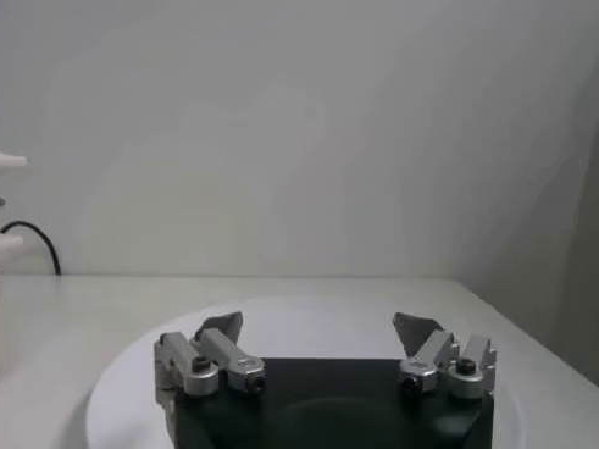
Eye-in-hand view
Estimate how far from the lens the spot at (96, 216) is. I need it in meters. about 0.621 m
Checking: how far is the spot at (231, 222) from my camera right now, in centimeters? about 63.0 cm
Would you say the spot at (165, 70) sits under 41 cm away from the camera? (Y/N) N
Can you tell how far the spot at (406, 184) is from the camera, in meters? about 0.627 m
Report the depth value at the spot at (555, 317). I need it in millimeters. about 684 mm
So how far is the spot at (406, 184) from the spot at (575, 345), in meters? about 0.427 m
